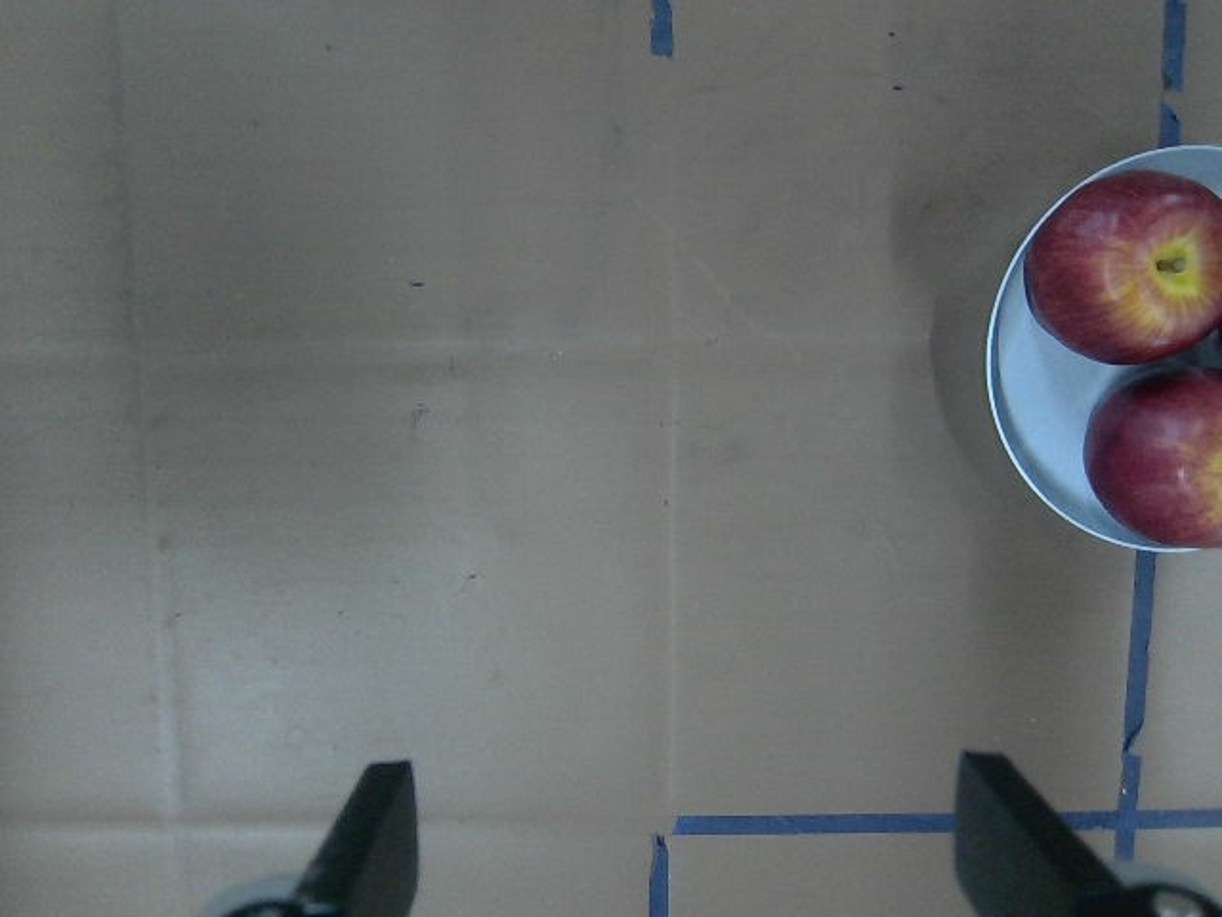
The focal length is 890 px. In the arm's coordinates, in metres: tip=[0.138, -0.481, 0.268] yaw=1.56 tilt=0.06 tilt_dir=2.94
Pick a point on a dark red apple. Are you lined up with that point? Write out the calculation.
Dark red apple: pixel (1121, 266)
Spot straight below the gripper: (638, 554)
Error right in the image ≈ 0.192 m
Error up in the image ≈ 0.121 m
Image right, in the arm's axes = (cos(yaw), sin(yaw)) = (cos(1.56), sin(1.56)) = (0.011, 1.000)
Image up, in the arm's axes = (-sin(yaw), cos(yaw)) = (-1.000, 0.011)
Move = error right × image right + error up × image up = 0.192 × (0.011, 1.000) + 0.121 × (-1.000, 0.011) = (-0.119, 0.193) m
Target = tip + move = (0.138, -0.481) + (-0.119, 0.193) = (0.019, -0.288) m
Length of the move = √((-0.119)² + 0.193²) = 0.227 m
Lined up (within 0.02 m)? 0.227 ≥ 0.02, so no
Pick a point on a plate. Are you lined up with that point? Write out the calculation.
Plate: pixel (1045, 390)
Spot straight below the gripper: (638, 554)
Error right in the image ≈ 0.191 m
Error up in the image ≈ 0.074 m
Image right, in the arm's axes = (cos(yaw), sin(yaw)) = (cos(1.56), sin(1.56)) = (0.011, 1.000)
Image up, in the arm's axes = (-sin(yaw), cos(yaw)) = (-1.000, 0.011)
Move = error right × image right + error up × image up = 0.191 × (0.011, 1.000) + 0.074 × (-1.000, 0.011) = (-0.072, 0.192) m
Target = tip + move = (0.138, -0.481) + (-0.072, 0.192) = (0.066, -0.289) m
Length of the move = √((-0.072)² + 0.192²) = 0.205 m
Lined up (within 0.02 m)? 0.205 ≥ 0.02, so no
